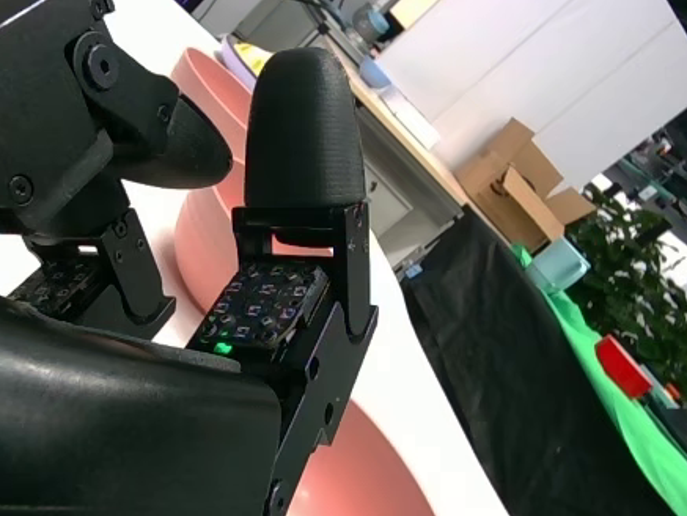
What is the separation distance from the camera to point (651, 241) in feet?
12.606

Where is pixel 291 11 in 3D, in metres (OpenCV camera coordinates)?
(-0.212, -1.002, 2.499)

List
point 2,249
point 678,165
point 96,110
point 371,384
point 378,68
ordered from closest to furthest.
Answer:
1. point 96,110
2. point 2,249
3. point 371,384
4. point 378,68
5. point 678,165

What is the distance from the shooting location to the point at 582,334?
99.9 centimetres

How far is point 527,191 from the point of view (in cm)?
219.5

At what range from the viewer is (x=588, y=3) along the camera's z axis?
214.9cm

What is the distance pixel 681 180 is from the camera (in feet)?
14.486

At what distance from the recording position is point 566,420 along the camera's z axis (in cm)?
89.4

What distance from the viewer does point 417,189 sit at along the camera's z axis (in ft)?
6.822

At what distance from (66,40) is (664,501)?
0.872 meters

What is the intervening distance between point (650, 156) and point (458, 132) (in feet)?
8.567

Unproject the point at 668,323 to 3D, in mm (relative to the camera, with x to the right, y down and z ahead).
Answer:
(1780, 358, 3540)

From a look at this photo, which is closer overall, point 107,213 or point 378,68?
point 107,213

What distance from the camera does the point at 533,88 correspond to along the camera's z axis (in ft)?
7.487

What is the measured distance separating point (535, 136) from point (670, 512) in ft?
5.946

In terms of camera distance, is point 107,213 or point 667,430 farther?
point 667,430

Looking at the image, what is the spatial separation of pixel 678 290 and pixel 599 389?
3.188 meters

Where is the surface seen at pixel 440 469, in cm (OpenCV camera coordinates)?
(7.4, 16.1, 48.2)

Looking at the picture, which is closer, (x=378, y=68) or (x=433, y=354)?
(x=433, y=354)

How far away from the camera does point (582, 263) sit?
1.042 metres

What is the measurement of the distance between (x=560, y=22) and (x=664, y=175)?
2.662m

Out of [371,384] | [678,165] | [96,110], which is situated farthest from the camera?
[678,165]
